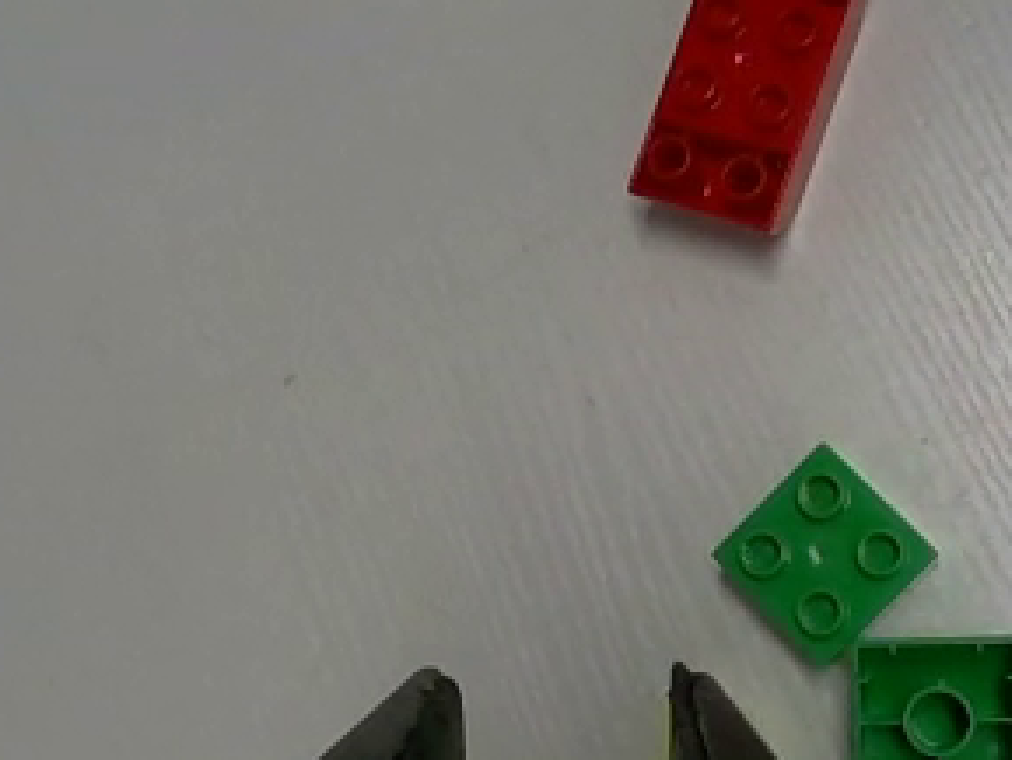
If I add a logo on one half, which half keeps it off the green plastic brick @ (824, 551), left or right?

Left

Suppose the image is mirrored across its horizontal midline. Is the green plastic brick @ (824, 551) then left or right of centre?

Right

